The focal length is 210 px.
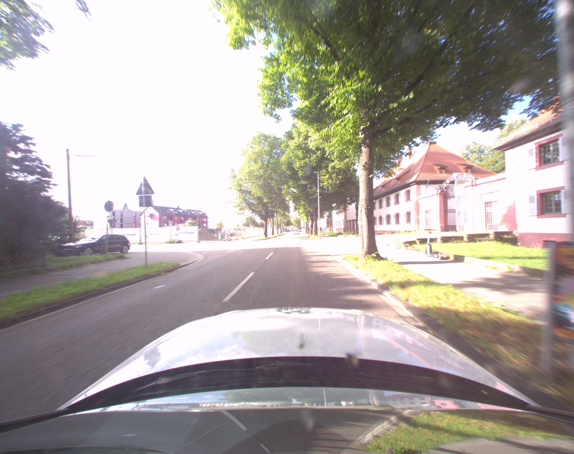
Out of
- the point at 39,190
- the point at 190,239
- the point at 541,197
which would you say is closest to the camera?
the point at 39,190

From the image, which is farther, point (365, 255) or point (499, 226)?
point (499, 226)

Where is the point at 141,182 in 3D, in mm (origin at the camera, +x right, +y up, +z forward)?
(-5748, 1640, 8234)

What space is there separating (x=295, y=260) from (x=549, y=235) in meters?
15.7

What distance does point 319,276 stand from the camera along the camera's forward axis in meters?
6.63

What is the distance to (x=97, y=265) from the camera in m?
9.38

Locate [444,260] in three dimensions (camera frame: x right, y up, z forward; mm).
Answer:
(5932, -1336, 8317)

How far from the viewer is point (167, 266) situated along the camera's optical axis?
29.0ft

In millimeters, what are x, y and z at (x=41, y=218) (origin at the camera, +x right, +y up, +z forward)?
(-10264, 303, 8850)

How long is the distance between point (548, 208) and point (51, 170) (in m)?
28.4

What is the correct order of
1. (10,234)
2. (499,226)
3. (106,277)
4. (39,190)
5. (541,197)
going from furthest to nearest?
(499,226)
(541,197)
(10,234)
(39,190)
(106,277)

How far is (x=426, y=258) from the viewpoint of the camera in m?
9.03

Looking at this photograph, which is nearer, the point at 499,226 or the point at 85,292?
the point at 85,292

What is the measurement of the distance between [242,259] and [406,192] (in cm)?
2710

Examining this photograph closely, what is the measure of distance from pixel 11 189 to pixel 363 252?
12.7 metres

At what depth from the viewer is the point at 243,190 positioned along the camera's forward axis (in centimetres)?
3412

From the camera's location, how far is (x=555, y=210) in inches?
503

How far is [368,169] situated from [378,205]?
114 ft

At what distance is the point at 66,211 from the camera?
34.6 ft

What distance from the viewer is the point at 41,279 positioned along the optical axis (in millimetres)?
6909

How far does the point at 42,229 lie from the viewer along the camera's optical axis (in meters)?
8.80

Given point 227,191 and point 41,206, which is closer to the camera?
point 41,206

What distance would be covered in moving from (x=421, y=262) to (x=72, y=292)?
10.5 metres
